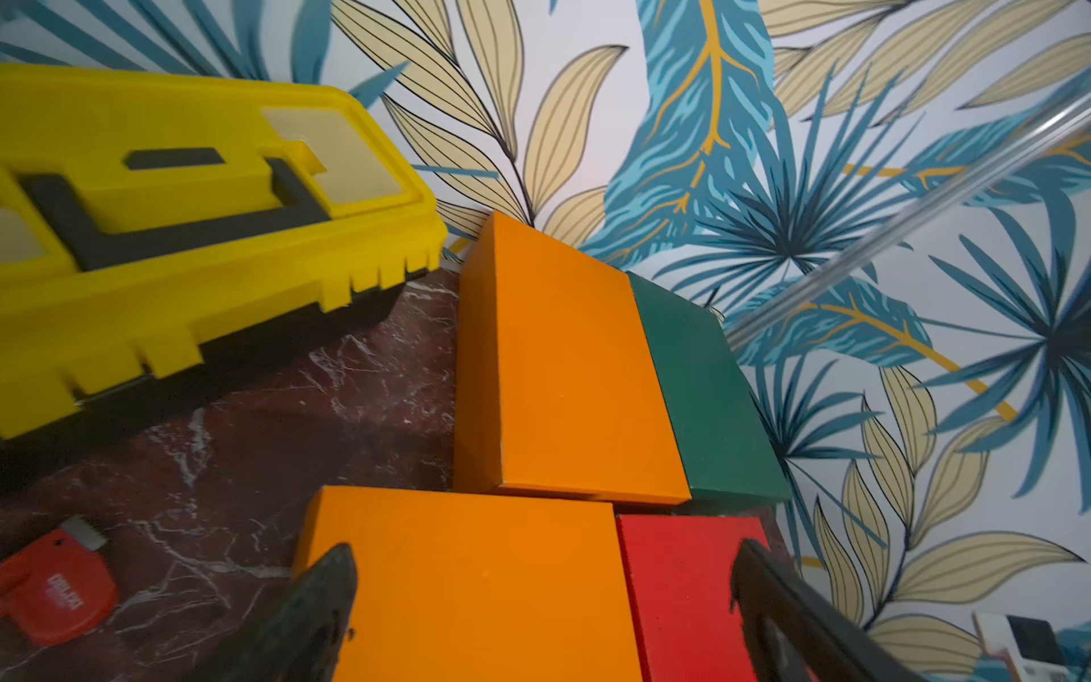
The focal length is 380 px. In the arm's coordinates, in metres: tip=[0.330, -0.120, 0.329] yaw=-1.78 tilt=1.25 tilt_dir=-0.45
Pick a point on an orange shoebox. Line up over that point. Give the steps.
Orange shoebox: pixel (562, 422)
Going straight down, the gripper lands at: (344, 626)
Gap right in the picture ≈ 0.157 m
Gap up in the picture ≈ 0.168 m
Picture right, in the arm's axes = (cos(yaw), sin(yaw)) = (cos(-1.78), sin(-1.78)) = (-0.208, -0.978)
Picture up, in the arm's axes = (-sin(yaw), cos(yaw)) = (0.978, -0.208)
Move = gap right × picture right + gap up × picture up = 0.157 × (-0.208, -0.978) + 0.168 × (0.978, -0.208) = (0.132, -0.188) m
Target = tip + move = (0.330, -0.120) + (0.132, -0.188) = (0.462, -0.308) m
Length of the move = √(0.132² + (-0.188)²) = 0.230 m
Already lined up (within 0.02 m)? 0.230 ≥ 0.02, so no
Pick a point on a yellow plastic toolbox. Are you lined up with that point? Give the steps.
Yellow plastic toolbox: pixel (206, 204)
Going straight down, the gripper lands at: (344, 626)
Gap right in the picture ≈ -0.158 m
Gap up in the picture ≈ 0.194 m
Picture right, in the arm's axes = (cos(yaw), sin(yaw)) = (cos(-1.78), sin(-1.78)) = (-0.208, -0.978)
Picture up, in the arm's axes = (-sin(yaw), cos(yaw)) = (0.978, -0.208)
Move = gap right × picture right + gap up × picture up = -0.158 × (-0.208, -0.978) + 0.194 × (0.978, -0.208) = (0.223, 0.114) m
Target = tip + move = (0.330, -0.120) + (0.223, 0.114) = (0.553, -0.006) m
Length of the move = √(0.223² + 0.114²) = 0.250 m
Lined up (within 0.02 m)? 0.250 ≥ 0.02, so no
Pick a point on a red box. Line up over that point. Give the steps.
Red box: pixel (679, 552)
Going straight down, the gripper lands at: (344, 626)
Gap right in the picture ≈ 0.301 m
Gap up in the picture ≈ 0.073 m
Picture right, in the arm's axes = (cos(yaw), sin(yaw)) = (cos(-1.78), sin(-1.78)) = (-0.208, -0.978)
Picture up, in the arm's axes = (-sin(yaw), cos(yaw)) = (0.978, -0.208)
Move = gap right × picture right + gap up × picture up = 0.301 × (-0.208, -0.978) + 0.073 × (0.978, -0.208) = (0.009, -0.310) m
Target = tip + move = (0.330, -0.120) + (0.009, -0.310) = (0.339, -0.430) m
Length of the move = √(0.009² + (-0.310)²) = 0.310 m
Already lined up (within 0.02 m)? 0.310 ≥ 0.02, so no
